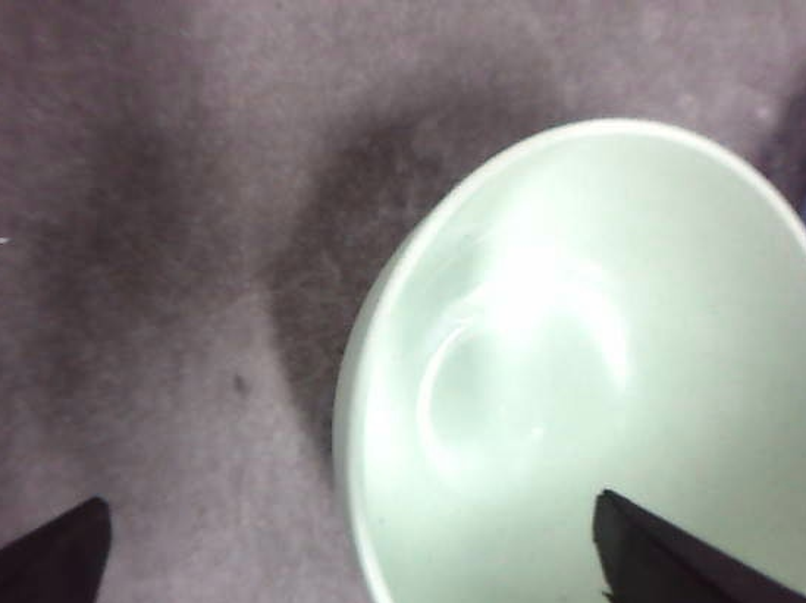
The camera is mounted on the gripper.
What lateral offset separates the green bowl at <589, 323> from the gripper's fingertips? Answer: Approximately 7.0 cm to the right.
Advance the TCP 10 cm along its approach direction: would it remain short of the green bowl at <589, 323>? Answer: no
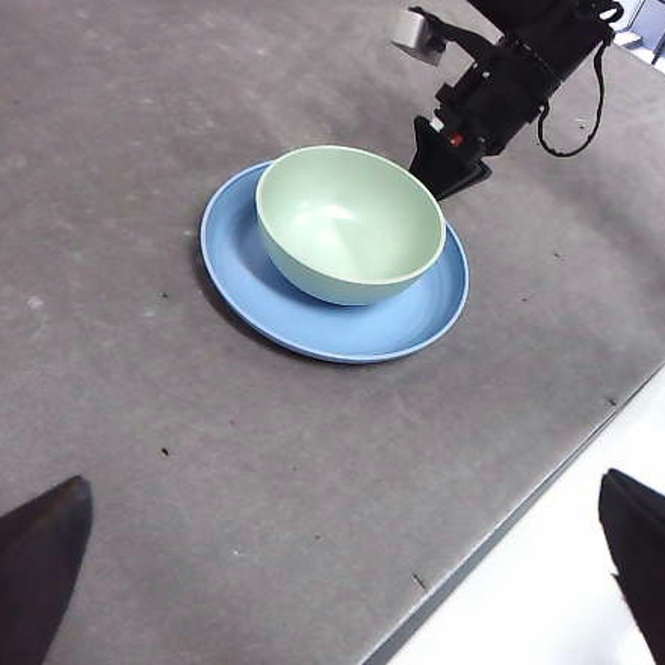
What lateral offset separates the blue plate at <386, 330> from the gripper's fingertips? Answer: Approximately 2.6 cm to the right.
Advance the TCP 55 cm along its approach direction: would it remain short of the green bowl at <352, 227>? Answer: no
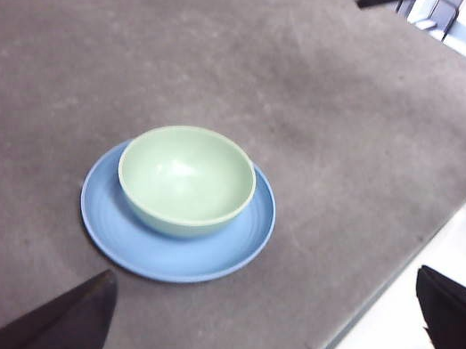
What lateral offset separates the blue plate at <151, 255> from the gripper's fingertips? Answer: Approximately 11.5 cm to the left.
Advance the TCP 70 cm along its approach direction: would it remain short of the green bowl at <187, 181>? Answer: no
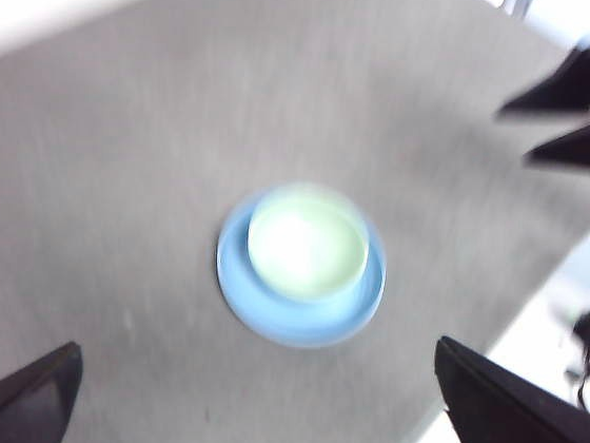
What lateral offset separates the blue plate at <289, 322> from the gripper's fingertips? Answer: Approximately 3.1 cm to the right.
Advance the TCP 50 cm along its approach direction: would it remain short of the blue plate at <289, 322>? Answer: no
